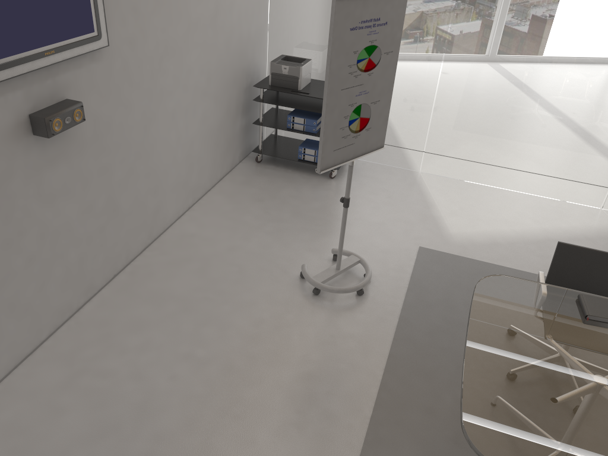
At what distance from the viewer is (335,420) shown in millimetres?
3018

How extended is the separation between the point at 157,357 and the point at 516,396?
2.12 meters

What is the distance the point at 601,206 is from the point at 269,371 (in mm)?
4112

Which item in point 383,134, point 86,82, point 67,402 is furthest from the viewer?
point 383,134

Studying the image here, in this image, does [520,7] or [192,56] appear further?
[520,7]

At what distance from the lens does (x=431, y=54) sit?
17.1 ft

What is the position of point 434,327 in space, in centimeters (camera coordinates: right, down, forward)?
(93, 70, 373)

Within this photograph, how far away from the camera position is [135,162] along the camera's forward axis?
388 cm

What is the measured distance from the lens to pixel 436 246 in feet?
15.1

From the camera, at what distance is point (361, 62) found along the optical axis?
3.18 m

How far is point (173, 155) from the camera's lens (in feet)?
14.4

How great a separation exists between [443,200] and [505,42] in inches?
62.7

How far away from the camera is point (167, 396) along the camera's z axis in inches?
121

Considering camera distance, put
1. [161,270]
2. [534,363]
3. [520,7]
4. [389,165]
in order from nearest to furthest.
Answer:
1. [534,363]
2. [161,270]
3. [520,7]
4. [389,165]

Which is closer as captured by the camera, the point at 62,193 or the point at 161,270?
the point at 62,193

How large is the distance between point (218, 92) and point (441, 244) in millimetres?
2465

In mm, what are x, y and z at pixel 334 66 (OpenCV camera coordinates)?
(176, -927, 3028)

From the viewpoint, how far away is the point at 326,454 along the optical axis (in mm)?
2827

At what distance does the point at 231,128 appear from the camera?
17.6ft

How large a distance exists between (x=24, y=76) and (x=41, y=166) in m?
0.51

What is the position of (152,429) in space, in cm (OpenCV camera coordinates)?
(-83, 110, 288)

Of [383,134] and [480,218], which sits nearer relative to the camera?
[383,134]

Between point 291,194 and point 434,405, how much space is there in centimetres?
267
